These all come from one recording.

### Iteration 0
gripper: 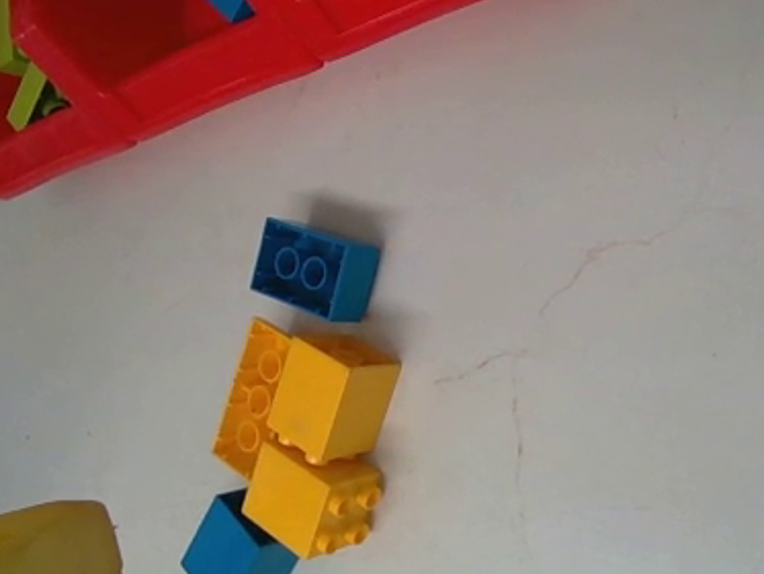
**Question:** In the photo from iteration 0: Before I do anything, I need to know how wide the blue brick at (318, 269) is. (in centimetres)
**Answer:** 3.4


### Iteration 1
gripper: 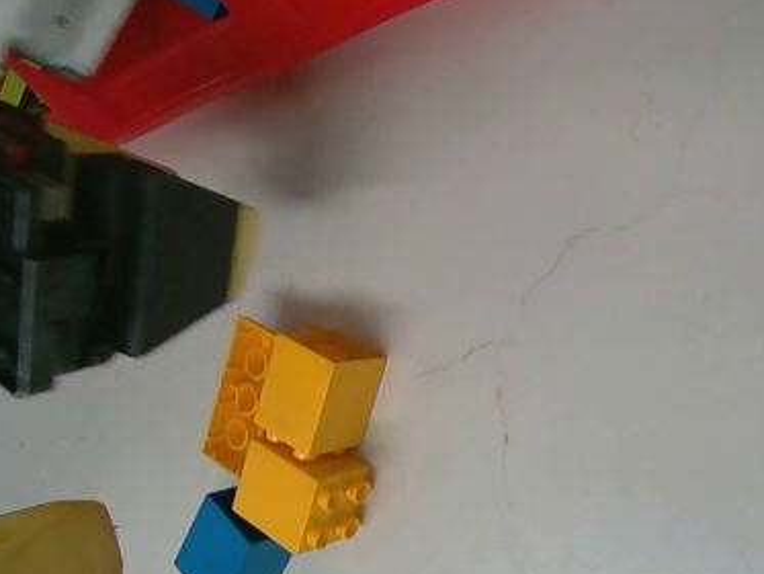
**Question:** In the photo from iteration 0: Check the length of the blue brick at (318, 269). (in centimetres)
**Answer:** 5.2

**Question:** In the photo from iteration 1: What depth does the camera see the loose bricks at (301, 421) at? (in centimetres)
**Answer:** 30.4

